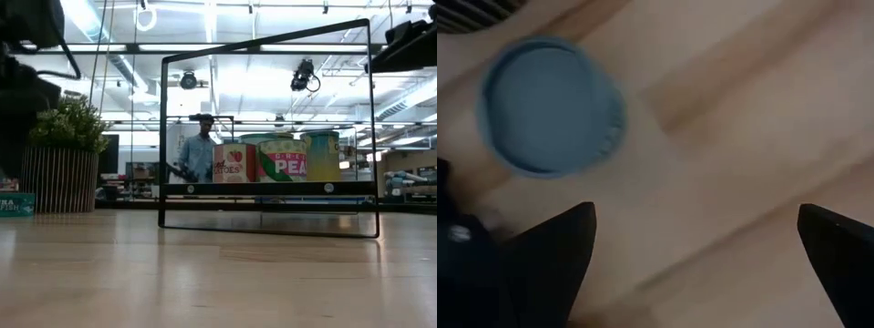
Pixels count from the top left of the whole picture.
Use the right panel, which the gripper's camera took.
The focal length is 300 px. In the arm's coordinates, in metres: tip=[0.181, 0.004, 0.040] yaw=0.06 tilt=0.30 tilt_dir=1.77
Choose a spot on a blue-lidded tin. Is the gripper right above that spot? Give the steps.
Blue-lidded tin: pixel (551, 107)
Spot straight below the gripper: (698, 194)
Error right in the image ≈ -0.069 m
Error up in the image ≈ 0.045 m
Image right, in the arm's axes = (cos(yaw), sin(yaw)) = (cos(0.06), sin(0.06)) = (0.998, 0.060)
Image up, in the arm's axes = (-sin(yaw), cos(yaw)) = (-0.060, 0.998)
Move = error right × image right + error up × image up = -0.069 × (0.998, 0.060) + 0.045 × (-0.060, 0.998) = (-0.072, 0.041) m
New position = tip + move = (0.181, 0.004) + (-0.072, 0.041) = (0.109, 0.045) m
Distance to move = √((-0.072)² + 0.041²) = 0.083 m
Lined up (within 0.02 m)? 0.083 ≥ 0.02, so no
